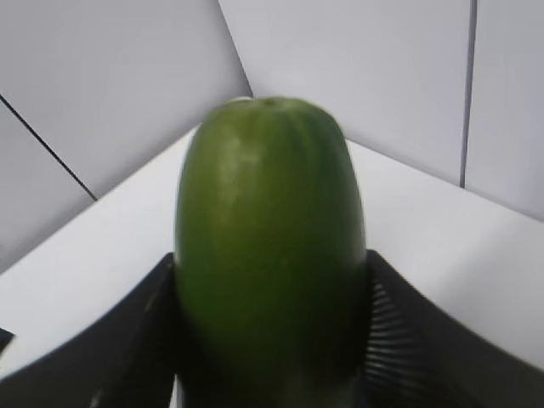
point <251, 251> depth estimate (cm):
9.0
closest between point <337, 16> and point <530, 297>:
point <530, 297>
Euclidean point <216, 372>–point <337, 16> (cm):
42.3
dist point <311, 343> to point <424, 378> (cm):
3.2
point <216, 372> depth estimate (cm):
9.7
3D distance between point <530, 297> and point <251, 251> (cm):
38.0
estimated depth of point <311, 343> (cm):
9.5
